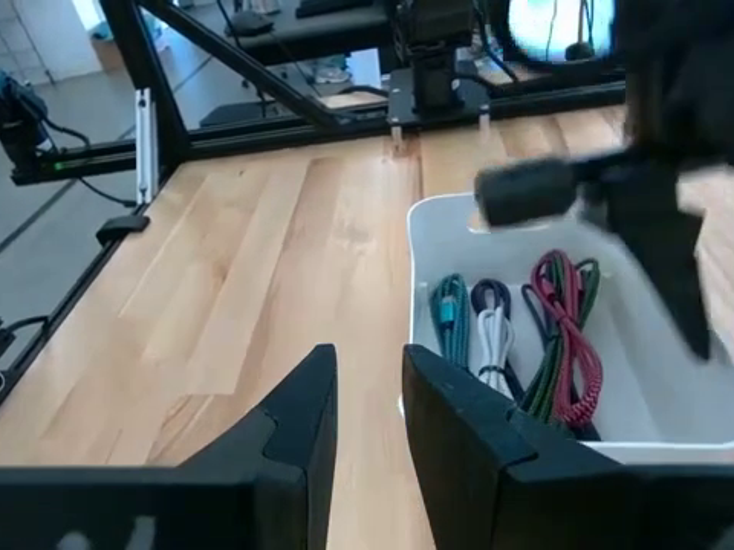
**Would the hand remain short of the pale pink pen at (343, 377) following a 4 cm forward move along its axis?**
I don't see a pale pink pen.

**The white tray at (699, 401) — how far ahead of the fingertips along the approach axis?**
Approx. 9.5 cm

